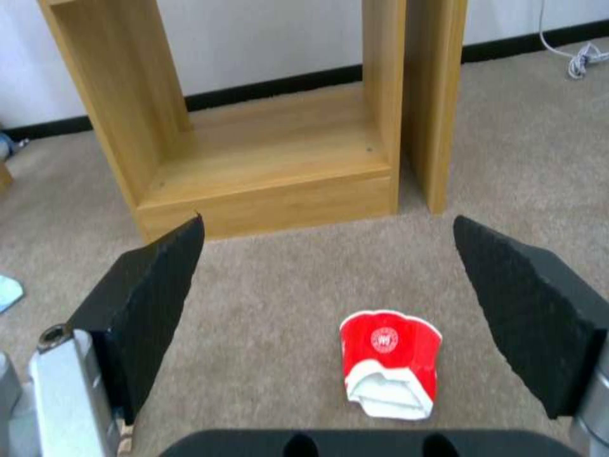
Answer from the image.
Operator: In terms of depth, which comes first from the camera: the spot at column 35, row 100 or the spot at column 537, row 348? Use a full sentence.
Robot: Looking at the spot at column 35, row 100 and the spot at column 537, row 348, what sits nearer the lens is the spot at column 537, row 348.
Operator: Depth of the spot at column 298, row 421 from the viewer (millimeters)? Use a full sentence.
Robot: Measured from the camera, the spot at column 298, row 421 is 433 millimetres away.
Operator: depth from camera for the spot at column 251, row 370
Use millimeters. Use a full sentence.
Robot: The z-distance from the camera to the spot at column 251, row 370 is 493 millimetres.
Operator: Does the spot at column 307, row 365 fall at a range of less than 200 millimetres from the camera?
Robot: no
